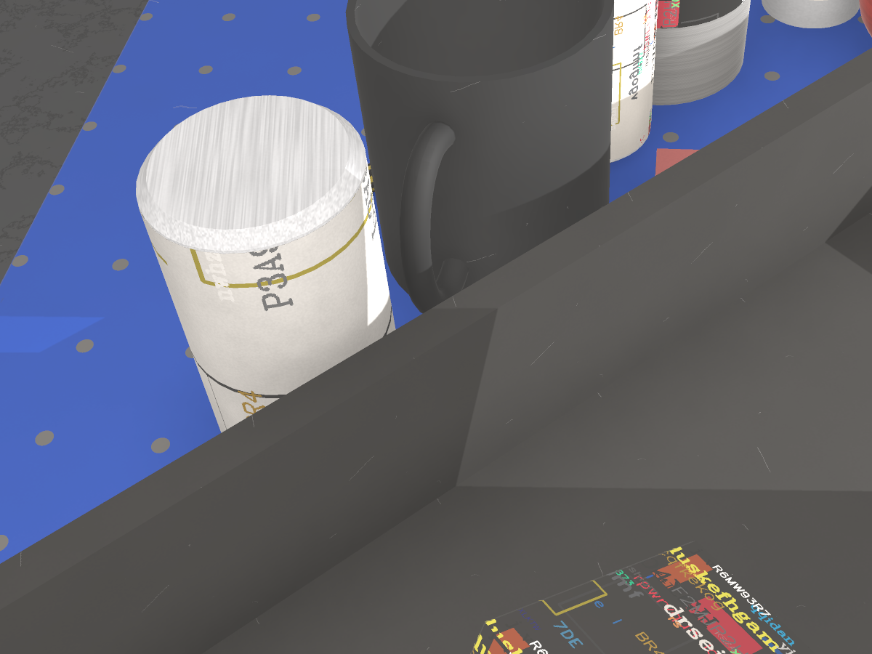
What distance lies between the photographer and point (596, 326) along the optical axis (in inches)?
15.54

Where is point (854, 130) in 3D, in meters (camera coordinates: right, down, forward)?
(0.148, -0.069, 0.423)

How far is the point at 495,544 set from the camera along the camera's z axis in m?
0.38

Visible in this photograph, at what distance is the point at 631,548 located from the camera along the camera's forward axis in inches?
14.89

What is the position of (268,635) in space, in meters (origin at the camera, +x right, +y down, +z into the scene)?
(-0.052, 0.095, 0.369)

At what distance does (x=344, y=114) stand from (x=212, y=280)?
0.23m

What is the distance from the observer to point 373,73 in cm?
38.9

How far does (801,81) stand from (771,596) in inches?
10.33

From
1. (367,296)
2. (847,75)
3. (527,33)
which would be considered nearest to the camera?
(367,296)

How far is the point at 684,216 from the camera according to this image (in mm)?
387

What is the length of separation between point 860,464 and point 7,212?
4.162 ft

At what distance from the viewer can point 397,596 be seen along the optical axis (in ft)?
1.23

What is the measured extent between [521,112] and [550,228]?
5.5 centimetres

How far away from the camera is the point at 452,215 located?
0.41 metres

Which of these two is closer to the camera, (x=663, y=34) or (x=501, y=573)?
(x=501, y=573)

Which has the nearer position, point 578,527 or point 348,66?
point 578,527

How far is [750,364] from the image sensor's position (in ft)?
1.39
